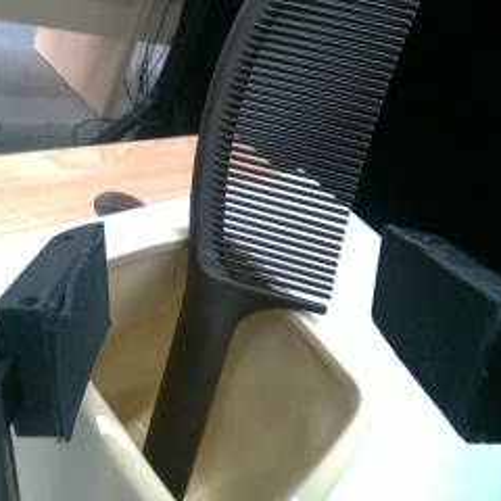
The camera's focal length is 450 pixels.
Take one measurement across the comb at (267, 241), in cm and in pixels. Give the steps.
Real span ≈ 4.6 cm
Edges: (190, 218), (336, 262)
Apparent span = sqrt((336 - 190)^2 + (262 - 218)^2) = 152 px
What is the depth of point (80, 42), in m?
1.871
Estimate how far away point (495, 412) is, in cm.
7.4
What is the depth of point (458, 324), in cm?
7.8
